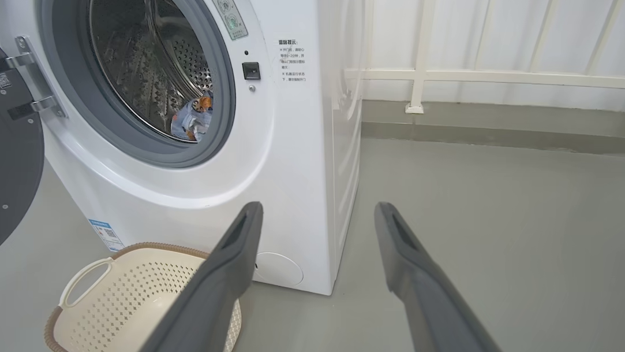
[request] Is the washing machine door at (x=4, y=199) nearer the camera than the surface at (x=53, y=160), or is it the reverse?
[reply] The washing machine door at (x=4, y=199).
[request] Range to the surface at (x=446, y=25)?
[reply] Around 96.3 cm.
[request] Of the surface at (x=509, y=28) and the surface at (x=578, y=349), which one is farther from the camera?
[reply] The surface at (x=509, y=28).
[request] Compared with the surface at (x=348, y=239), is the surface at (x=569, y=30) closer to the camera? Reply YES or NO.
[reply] NO.
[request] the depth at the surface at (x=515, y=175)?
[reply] Around 88.4 cm.
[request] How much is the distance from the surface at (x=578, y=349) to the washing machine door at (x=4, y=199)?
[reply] Around 96.7 cm.
